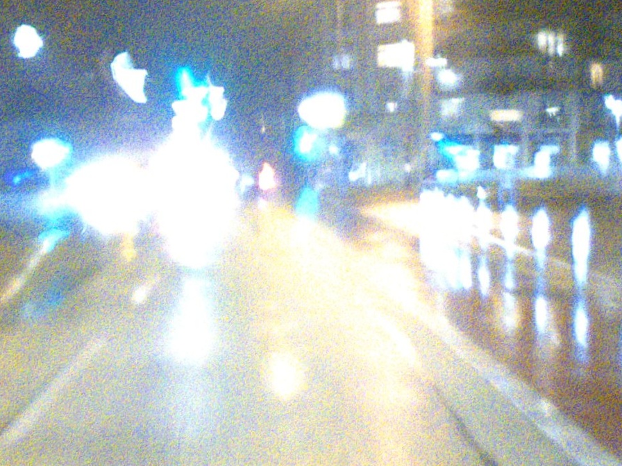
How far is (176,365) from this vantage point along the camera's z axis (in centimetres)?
803

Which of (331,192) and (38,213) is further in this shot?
(38,213)

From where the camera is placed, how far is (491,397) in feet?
23.1

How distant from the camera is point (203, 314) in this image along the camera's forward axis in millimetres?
10532

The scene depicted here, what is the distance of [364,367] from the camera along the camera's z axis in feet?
26.5

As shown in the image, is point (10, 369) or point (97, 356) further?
point (97, 356)

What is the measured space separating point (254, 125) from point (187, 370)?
5017cm

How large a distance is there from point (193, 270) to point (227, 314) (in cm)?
418

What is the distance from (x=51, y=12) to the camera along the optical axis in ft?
174

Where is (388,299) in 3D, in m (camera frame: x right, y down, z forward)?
(0.82, 0.67, 11.95)

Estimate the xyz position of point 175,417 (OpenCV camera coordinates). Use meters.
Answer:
(-0.79, 1.02, 6.57)

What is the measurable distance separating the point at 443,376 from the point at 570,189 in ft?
25.2

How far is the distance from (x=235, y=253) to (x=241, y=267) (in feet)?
4.87

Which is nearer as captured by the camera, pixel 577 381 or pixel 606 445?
pixel 606 445

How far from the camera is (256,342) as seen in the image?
907 cm

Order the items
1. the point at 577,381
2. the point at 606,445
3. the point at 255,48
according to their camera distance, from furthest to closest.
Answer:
1. the point at 255,48
2. the point at 577,381
3. the point at 606,445

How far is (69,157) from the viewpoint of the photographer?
217ft

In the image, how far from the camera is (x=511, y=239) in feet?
62.3

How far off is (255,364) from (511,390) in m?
1.85

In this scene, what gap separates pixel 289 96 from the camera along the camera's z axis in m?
57.5

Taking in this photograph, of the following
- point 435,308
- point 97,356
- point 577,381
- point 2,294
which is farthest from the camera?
point 2,294

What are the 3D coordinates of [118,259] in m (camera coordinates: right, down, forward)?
(-2.71, 0.35, 15.73)

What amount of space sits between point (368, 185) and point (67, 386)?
50.9 metres
